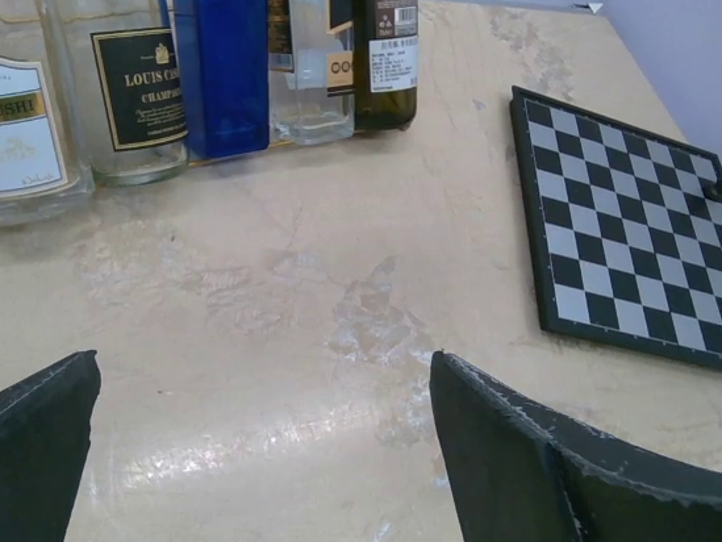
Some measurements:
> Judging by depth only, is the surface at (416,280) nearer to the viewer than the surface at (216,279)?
No.
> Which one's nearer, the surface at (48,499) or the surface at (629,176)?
The surface at (48,499), by the look of it.
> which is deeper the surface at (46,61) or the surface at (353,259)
The surface at (353,259), it's more distant.
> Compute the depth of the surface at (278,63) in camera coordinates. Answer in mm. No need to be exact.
It's 477 millimeters away.
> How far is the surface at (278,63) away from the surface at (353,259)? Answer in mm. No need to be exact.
Looks like 183 millimeters.
